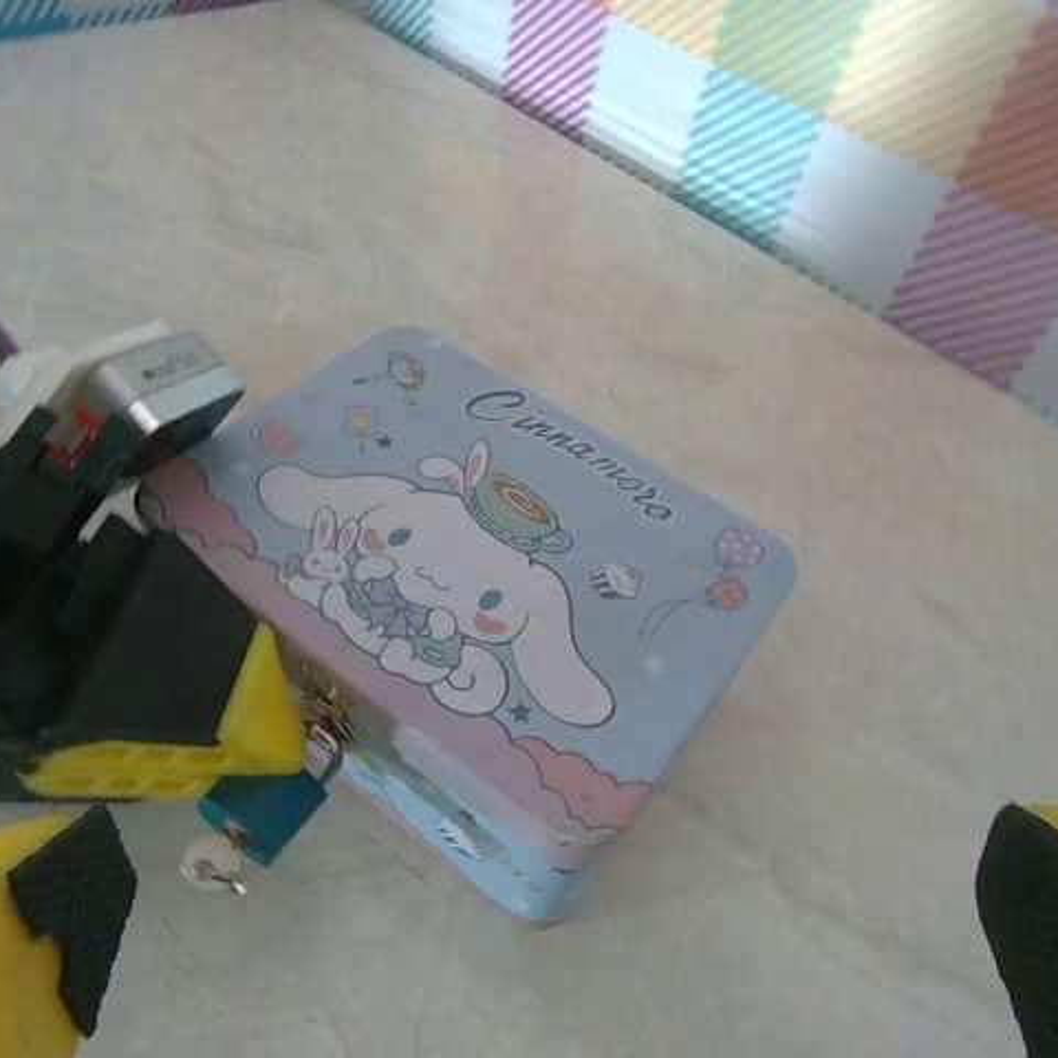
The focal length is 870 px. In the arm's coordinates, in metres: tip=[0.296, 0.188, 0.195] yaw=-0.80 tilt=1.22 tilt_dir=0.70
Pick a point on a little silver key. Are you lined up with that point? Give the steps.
Little silver key: at (210, 867)
Where the gripper would land if it went straight down: below the image
Error right in the image ≈ -0.061 m
Error up in the image ≈ 0.048 m
Image right, in the arm's axes = (cos(yaw), sin(yaw)) = (cos(-0.80), sin(-0.80)) = (0.697, -0.717)
Image up, in the arm's axes = (-sin(yaw), cos(yaw)) = (0.717, 0.697)
Move = error right × image right + error up × image up = -0.061 × (0.697, -0.717) + 0.048 × (0.717, 0.697) = (-0.008, 0.077) m
New position = tip + move = (0.296, 0.188) + (-0.008, 0.077) = (0.288, 0.265) m
Distance to move = √((-0.008)² + 0.077²) = 0.077 m
Lined up (within 0.02 m)? 0.077 ≥ 0.02, so no
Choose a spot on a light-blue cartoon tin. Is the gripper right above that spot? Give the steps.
Light-blue cartoon tin: at (505, 552)
Where the gripper would land if it went straight down: below the image
Error right in the image ≈ 0.007 m
Error up in the image ≈ 0.138 m
Image right, in the arm's axes = (cos(yaw), sin(yaw)) = (cos(-0.80), sin(-0.80)) = (0.697, -0.717)
Image up, in the arm's axes = (-sin(yaw), cos(yaw)) = (0.717, 0.697)
Move = error right × image right + error up × image up = 0.007 × (0.697, -0.717) + 0.138 × (0.717, 0.697) = (0.104, 0.091) m
New position = tip + move = (0.296, 0.188) + (0.104, 0.091) = (0.400, 0.279) m
Distance to move = √(0.104² + 0.091²) = 0.138 m
Lined up (within 0.02 m)? 0.138 ≥ 0.02, so no
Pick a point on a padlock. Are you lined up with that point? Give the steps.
Padlock: at (263, 807)
Where the gripper would land if it went straight down: below the image
Error right in the image ≈ -0.051 m
Error up in the image ≈ 0.064 m
Image right, in the arm's axes = (cos(yaw), sin(yaw)) = (cos(-0.80), sin(-0.80)) = (0.697, -0.717)
Image up, in the arm's axes = (-sin(yaw), cos(yaw)) = (0.717, 0.697)
Move = error right × image right + error up × image up = -0.051 × (0.697, -0.717) + 0.064 × (0.717, 0.697) = (0.010, 0.081) m
New position = tip + move = (0.296, 0.188) + (0.010, 0.081) = (0.306, 0.269) m
Distance to move = √(0.010² + 0.081²) = 0.082 m
Lined up (within 0.02 m)? 0.082 ≥ 0.02, so no
